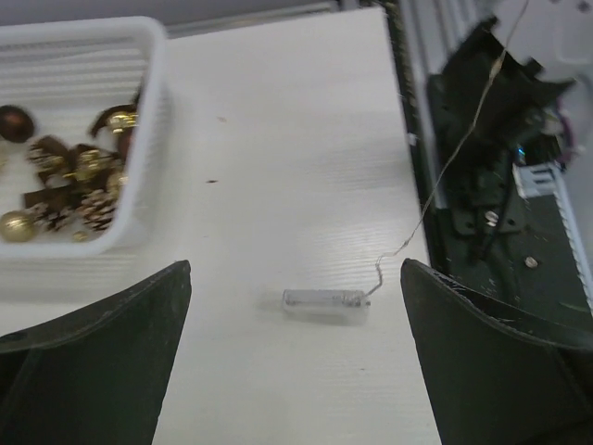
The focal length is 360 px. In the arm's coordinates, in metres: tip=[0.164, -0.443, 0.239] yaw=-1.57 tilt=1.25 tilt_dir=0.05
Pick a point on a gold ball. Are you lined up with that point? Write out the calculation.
Gold ball: at (17, 227)
Spot straight below the gripper: (332, 324)
Error right in the image ≈ -0.347 m
Error up in the image ≈ 0.108 m
Image right, in the arm's axes = (cos(yaw), sin(yaw)) = (cos(-1.57), sin(-1.57)) = (0.001, -1.000)
Image up, in the arm's axes = (-sin(yaw), cos(yaw)) = (1.000, 0.001)
Move = error right × image right + error up × image up = -0.347 × (0.001, -1.000) + 0.108 × (1.000, 0.001) = (0.108, 0.347) m
Target = tip + move = (0.164, -0.443) + (0.108, 0.347) = (0.272, -0.096) m
Distance to move = √(0.108² + 0.347²) = 0.363 m
Lined up (within 0.02 m)? 0.363 ≥ 0.02, so no
